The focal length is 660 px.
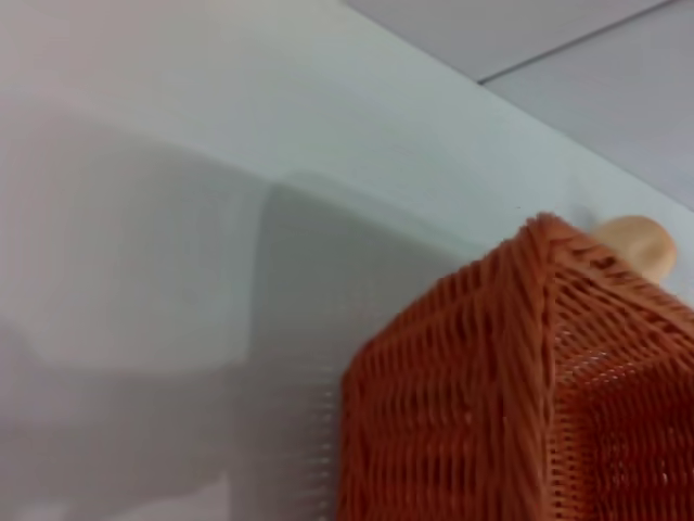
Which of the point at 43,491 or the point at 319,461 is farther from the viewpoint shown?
the point at 319,461

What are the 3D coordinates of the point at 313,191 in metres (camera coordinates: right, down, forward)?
(-0.012, -0.032, 0.297)

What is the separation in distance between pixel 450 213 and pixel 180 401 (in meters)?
0.199

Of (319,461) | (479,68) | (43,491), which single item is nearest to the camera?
(43,491)

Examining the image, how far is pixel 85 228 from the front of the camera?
0.217 m

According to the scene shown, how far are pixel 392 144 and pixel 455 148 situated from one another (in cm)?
6.0

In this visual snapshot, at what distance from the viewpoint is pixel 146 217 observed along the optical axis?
235 mm

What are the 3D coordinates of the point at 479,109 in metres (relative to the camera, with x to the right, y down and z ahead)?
(0.088, -0.097, 0.419)

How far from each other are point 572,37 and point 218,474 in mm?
307

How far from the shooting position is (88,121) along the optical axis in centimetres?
22.6

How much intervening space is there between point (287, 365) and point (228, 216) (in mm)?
64

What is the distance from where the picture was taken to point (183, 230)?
0.801 ft

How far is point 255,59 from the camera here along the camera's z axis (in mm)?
288

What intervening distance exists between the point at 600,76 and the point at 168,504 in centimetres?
35.9

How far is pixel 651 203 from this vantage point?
59.9cm

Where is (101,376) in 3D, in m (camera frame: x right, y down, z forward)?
(-0.076, 0.036, 0.211)

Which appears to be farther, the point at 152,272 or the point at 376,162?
the point at 376,162

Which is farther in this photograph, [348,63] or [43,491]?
[348,63]

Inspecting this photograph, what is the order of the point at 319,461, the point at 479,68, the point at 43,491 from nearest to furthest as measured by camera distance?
1. the point at 43,491
2. the point at 319,461
3. the point at 479,68

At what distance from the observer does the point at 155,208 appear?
0.238 m

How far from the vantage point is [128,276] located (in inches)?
8.85

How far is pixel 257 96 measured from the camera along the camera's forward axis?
285 mm

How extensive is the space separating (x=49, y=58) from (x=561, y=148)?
14.71 inches
